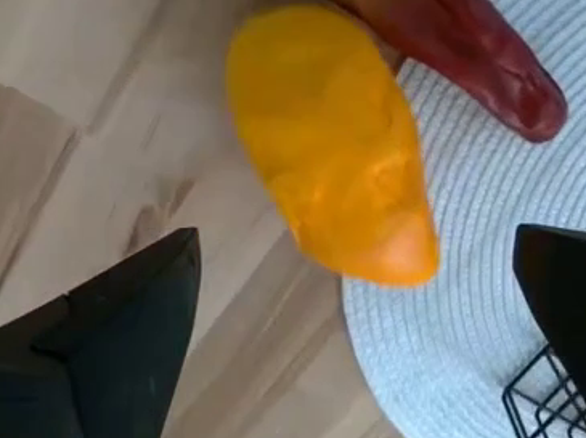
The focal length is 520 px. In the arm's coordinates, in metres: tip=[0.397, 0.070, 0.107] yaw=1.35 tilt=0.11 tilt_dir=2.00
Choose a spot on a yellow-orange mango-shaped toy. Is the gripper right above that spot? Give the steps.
Yellow-orange mango-shaped toy: at (334, 141)
Spot straight below the gripper: (323, 158)
Gap right in the image ~ 0.004 m
Gap up in the image ~ 0.005 m
Image right, in the arm's axes = (cos(yaw), sin(yaw)) = (cos(1.35), sin(1.35)) = (0.219, 0.976)
Image up, in the arm's axes = (-sin(yaw), cos(yaw)) = (-0.976, 0.219)
Move = gap right * image right + gap up * image up = 0.004 * (0.219, 0.976) + 0.005 * (-0.976, 0.219) = (-0.004, 0.005) m
Target = tip + move = (0.397, 0.070) + (-0.004, 0.005) = (0.393, 0.075) m
Distance to move = sqrt((-0.004)**2 + 0.005**2) = 0.006 m
Lined up (within 0.02 m)? 0.006 < 0.02, so yes
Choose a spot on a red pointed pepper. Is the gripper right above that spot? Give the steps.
Red pointed pepper: at (439, 13)
Spot straight below the gripper: (323, 158)
Gap right in the image ~ 0.043 m
Gap up in the image ~ 0.046 m
Image right, in the arm's axes = (cos(yaw), sin(yaw)) = (cos(1.35), sin(1.35)) = (0.219, 0.976)
Image up, in the arm's axes = (-sin(yaw), cos(yaw)) = (-0.976, 0.219)
Move = gap right * image right + gap up * image up = 0.043 * (0.219, 0.976) + 0.046 * (-0.976, 0.219) = (-0.035, 0.052) m
Target = tip + move = (0.397, 0.070) + (-0.035, 0.052) = (0.362, 0.122) m
Distance to move = sqrt((-0.035)**2 + 0.052**2) = 0.063 m
Lined up (within 0.02 m)? 0.063 >= 0.02, so no
